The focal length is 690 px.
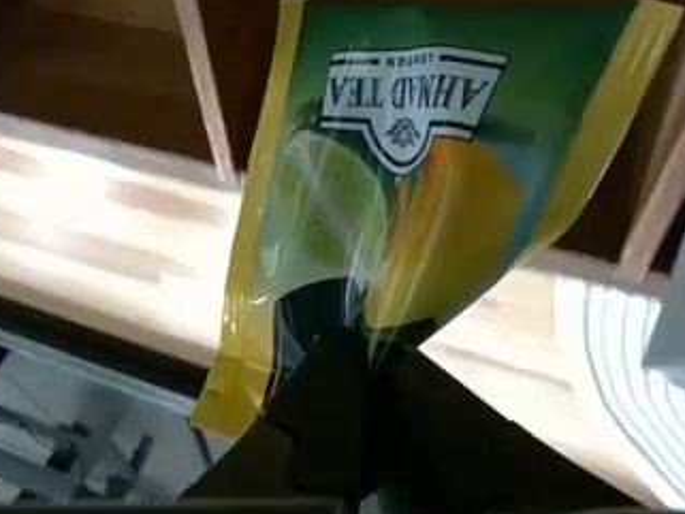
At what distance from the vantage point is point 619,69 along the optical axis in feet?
0.31

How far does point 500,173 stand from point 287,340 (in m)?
0.04

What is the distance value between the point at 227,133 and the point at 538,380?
0.17 metres

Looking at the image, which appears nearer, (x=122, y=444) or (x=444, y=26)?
(x=444, y=26)

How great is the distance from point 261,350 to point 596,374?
0.16m

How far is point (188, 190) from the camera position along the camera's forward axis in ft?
0.77

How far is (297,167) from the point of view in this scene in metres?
0.11

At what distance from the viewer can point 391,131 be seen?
104 mm

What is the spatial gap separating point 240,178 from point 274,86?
27 mm

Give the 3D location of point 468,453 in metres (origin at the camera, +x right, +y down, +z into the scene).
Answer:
(0.012, 0.019, 0.069)

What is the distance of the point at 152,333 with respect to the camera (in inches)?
13.63

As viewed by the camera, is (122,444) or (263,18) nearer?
(263,18)

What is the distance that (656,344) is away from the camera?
9.4cm

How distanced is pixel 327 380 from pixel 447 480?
2.3 centimetres

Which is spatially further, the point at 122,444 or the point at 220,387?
the point at 122,444

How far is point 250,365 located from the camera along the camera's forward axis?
0.11 meters

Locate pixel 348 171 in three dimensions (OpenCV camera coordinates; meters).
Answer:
(0.001, -0.013, 0.107)

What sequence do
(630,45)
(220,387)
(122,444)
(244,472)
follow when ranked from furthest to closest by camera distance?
1. (122,444)
2. (220,387)
3. (630,45)
4. (244,472)

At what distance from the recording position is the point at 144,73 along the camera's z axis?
15.6 cm

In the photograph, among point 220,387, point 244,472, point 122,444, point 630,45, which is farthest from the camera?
point 122,444

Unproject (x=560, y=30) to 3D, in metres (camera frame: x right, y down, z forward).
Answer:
(0.030, -0.032, 0.098)

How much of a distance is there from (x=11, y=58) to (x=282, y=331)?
10.3 centimetres

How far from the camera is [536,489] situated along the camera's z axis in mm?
62
